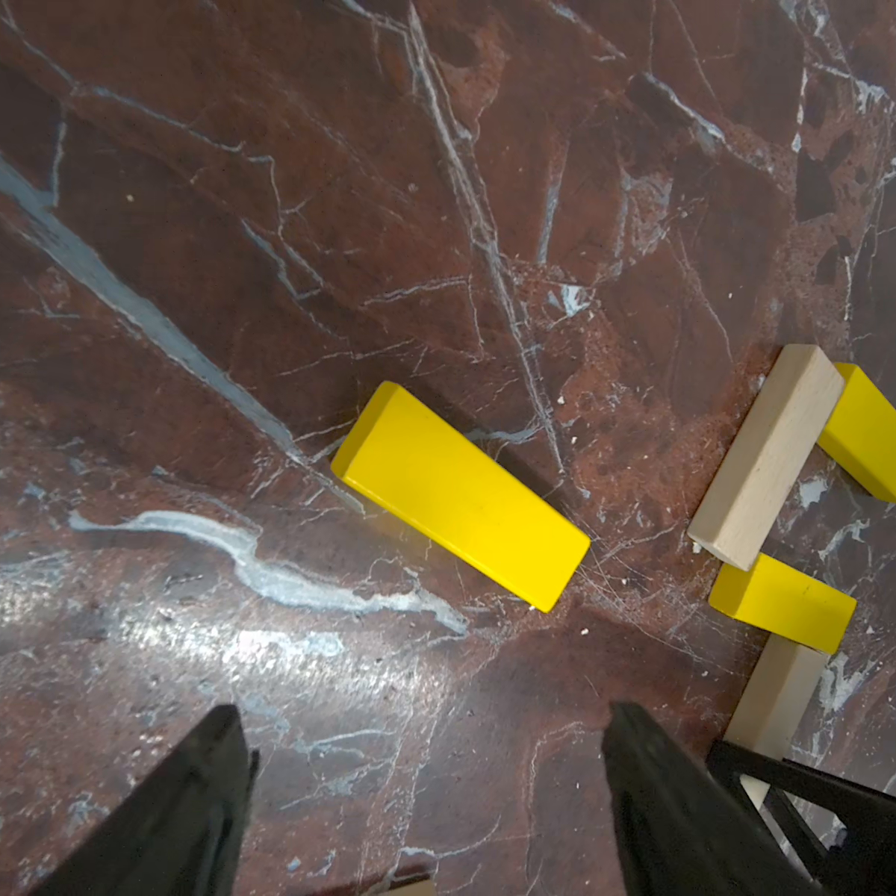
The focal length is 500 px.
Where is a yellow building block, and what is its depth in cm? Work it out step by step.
Location: (407, 461)
Edge pixels: (436, 541), (490, 459)
Apparent size = √((490 − 436)² + (541 − 459)²) = 98 px
Actual size ≈ 2.9 cm
Depth = focal length × actual size / apparent size = 500 × 2.9 / 98 = 14.8 cm
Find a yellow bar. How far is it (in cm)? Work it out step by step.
Location: (775, 599)
Edge pixels: (770, 631), (795, 569)
Apparent size = √((795 − 770)² + (631 − 569)²) = 67 px
Actual size ≈ 2.9 cm
Depth = focal length × actual size / apparent size = 500 × 2.9 / 67 = 21.6 cm
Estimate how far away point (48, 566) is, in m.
0.128
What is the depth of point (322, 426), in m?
0.149
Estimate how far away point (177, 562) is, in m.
0.140
